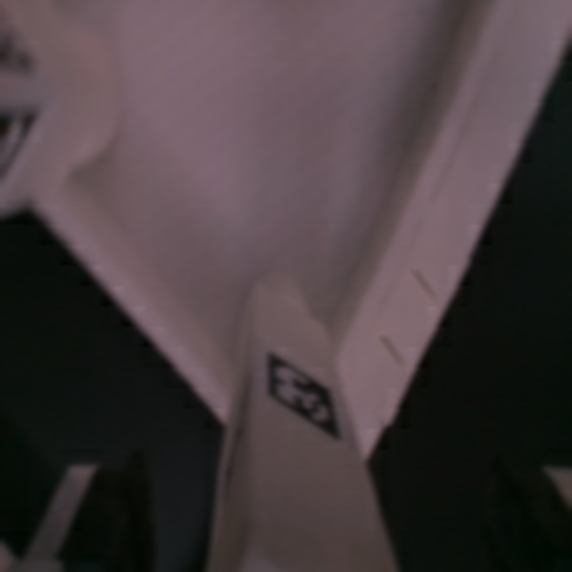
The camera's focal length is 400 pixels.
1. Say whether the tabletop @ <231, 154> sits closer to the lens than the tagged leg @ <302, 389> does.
No.
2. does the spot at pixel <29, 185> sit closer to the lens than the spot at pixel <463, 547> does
Yes.
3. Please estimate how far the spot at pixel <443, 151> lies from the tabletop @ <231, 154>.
89 mm
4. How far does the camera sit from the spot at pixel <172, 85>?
174 mm from the camera.
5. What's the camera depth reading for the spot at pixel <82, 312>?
Around 186 mm.
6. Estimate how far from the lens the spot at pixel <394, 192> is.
179 mm, roughly.
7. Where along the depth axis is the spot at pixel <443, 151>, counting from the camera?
About 158 mm.
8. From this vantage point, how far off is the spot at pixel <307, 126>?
Maybe 180 mm.
